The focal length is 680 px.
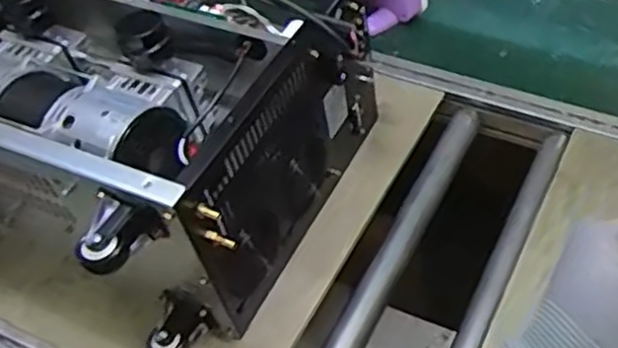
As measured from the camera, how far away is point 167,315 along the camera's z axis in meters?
0.855

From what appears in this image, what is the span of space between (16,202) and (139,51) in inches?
14.62

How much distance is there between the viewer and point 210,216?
705mm

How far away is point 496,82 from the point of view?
44.52 inches

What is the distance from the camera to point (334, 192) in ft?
3.285

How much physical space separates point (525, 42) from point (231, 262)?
649mm

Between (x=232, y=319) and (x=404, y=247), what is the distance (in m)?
0.255

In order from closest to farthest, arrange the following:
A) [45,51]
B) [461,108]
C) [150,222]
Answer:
[150,222], [45,51], [461,108]

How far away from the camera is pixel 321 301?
0.902 metres

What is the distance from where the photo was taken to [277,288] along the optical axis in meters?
0.910

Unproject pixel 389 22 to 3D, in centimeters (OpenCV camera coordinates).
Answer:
(14.7, -27.3, 121.4)

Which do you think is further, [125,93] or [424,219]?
[424,219]

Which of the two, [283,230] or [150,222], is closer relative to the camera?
[150,222]

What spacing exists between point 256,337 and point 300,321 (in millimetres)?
56

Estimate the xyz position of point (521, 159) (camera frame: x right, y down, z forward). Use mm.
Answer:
(336, -23, 1041)

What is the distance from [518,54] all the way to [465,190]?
0.257m

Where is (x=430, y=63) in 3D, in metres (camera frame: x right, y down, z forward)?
(0.213, -0.193, 1.173)

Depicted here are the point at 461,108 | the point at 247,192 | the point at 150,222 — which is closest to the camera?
the point at 150,222

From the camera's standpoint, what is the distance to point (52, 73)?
2.976 ft

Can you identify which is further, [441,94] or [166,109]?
[441,94]

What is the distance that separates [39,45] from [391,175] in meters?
0.505

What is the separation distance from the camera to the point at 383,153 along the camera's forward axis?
1.046m

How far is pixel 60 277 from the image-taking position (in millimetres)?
972
